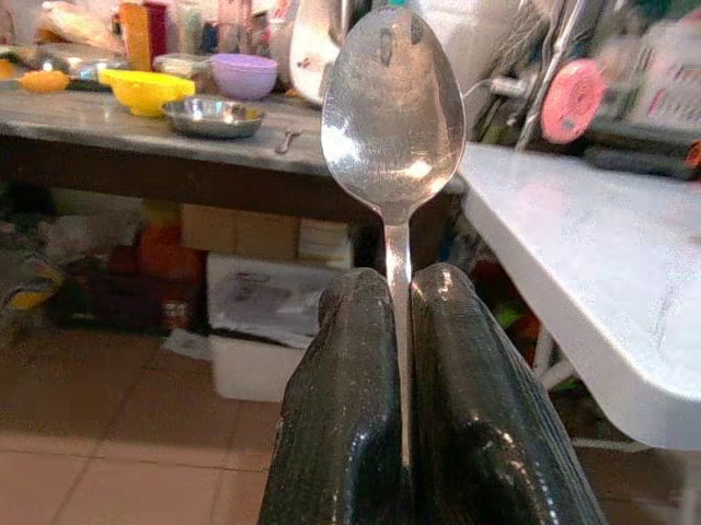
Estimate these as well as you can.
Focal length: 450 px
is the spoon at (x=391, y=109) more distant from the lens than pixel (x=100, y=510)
No.

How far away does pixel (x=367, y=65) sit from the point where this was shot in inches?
5.0 inches.

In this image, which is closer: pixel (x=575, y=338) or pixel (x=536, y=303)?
Pixel (x=575, y=338).

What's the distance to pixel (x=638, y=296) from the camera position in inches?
14.6 inches.

